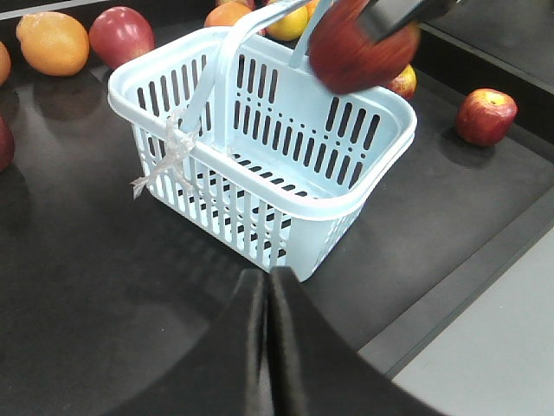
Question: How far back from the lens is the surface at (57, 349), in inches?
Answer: 14.9 in.

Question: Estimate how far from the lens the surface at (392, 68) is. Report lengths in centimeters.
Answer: 38.0 cm.

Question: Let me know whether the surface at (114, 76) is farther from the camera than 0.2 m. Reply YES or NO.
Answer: YES.

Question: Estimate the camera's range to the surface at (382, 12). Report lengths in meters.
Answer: 0.311 m.

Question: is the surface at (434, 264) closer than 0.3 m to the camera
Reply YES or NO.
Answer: NO.

